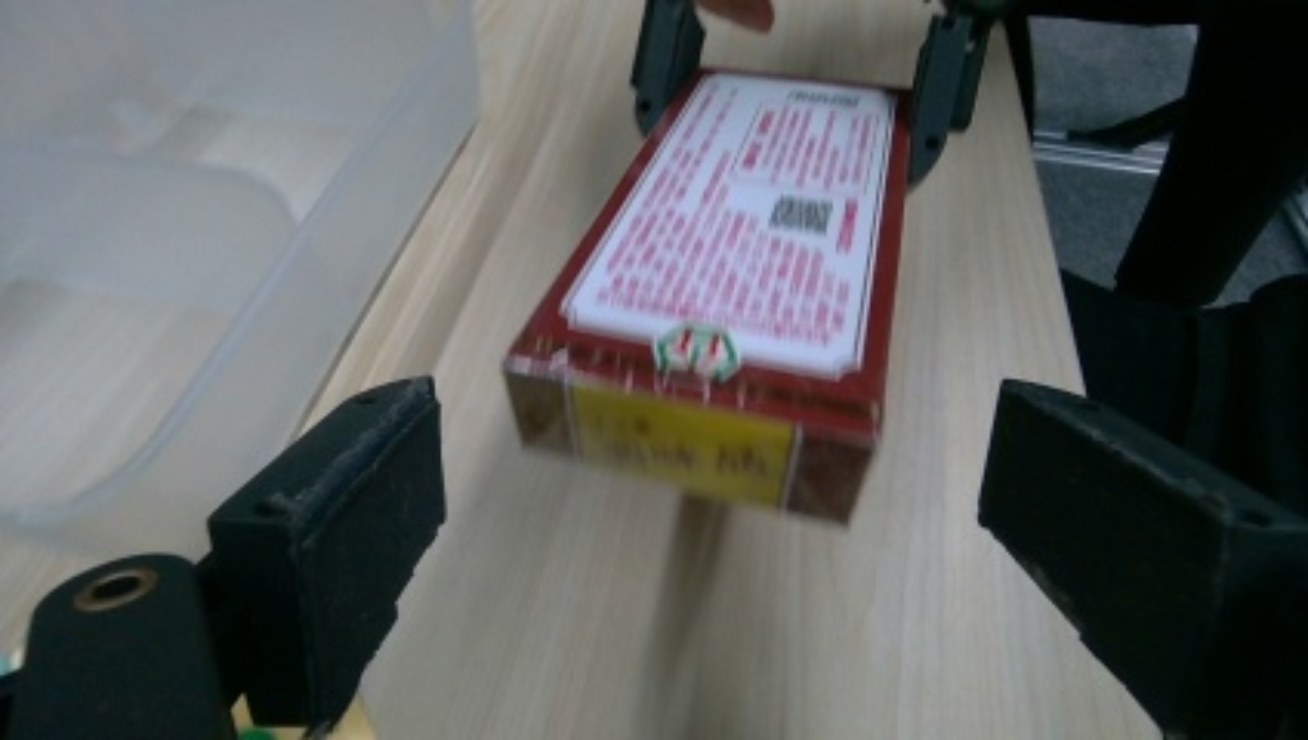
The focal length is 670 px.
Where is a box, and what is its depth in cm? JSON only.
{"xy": [695, 359], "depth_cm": 10.5}
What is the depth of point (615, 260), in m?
0.123
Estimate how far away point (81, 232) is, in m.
0.197
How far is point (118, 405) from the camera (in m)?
0.198
